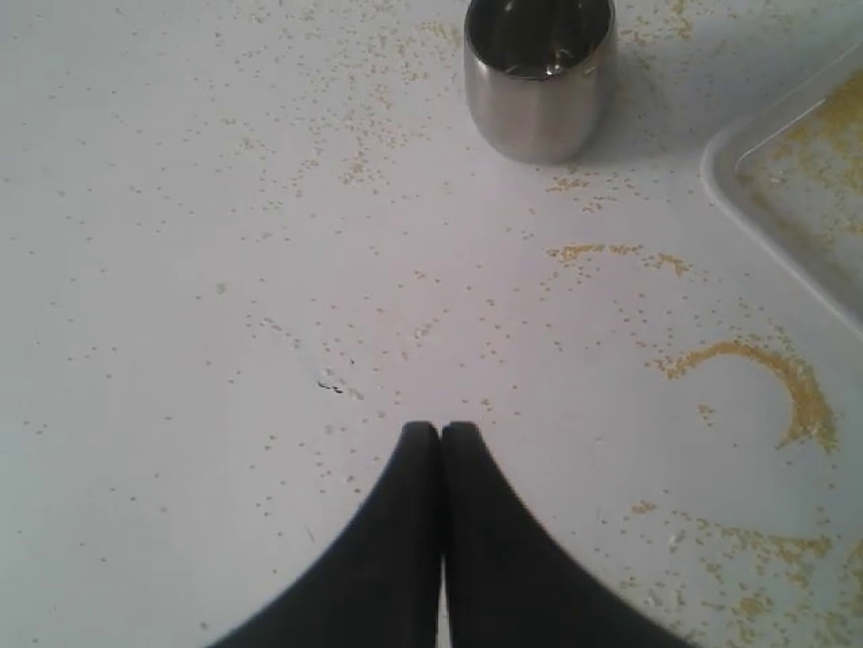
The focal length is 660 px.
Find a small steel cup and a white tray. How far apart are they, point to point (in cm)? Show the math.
Small steel cup: pixel (541, 57), depth ≈ 35.1 cm
White tray: pixel (784, 169), depth ≈ 33.3 cm
Difference across the image ≈ 13.3 cm
Depth difference = 35.1 - 33.3 = 1.8 cm
Total distance = sqrt(difference across the image^2 + depth difference^2) = sqrt(13.3^2 + 1.8^2) = 13.4 cm
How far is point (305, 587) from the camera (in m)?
0.069
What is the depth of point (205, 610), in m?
0.302
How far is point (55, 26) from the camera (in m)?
0.461
